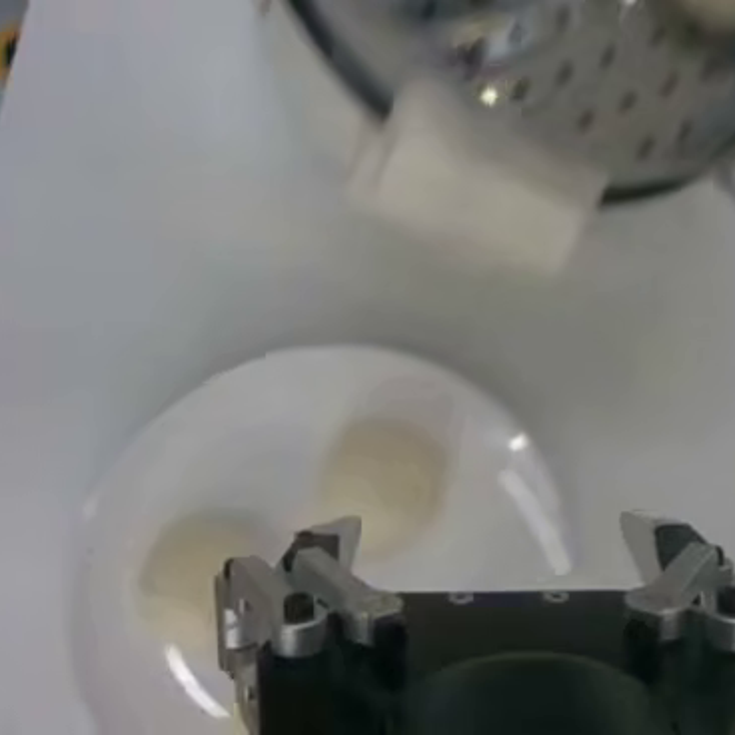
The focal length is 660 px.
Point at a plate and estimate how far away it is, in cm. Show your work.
Location: (136, 500)
Endpoints: (73, 618), (527, 430)
Span in pixels = √((527 − 73)² + (618 − 430)²) = 491 px
Real span ≈ 29.9 cm
Distance from the camera = focal length × real span ÷ span in pixels = 660 × 29.9 ÷ 491 = 40.2 cm
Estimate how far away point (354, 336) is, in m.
0.419
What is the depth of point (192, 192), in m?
0.392
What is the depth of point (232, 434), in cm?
39.8
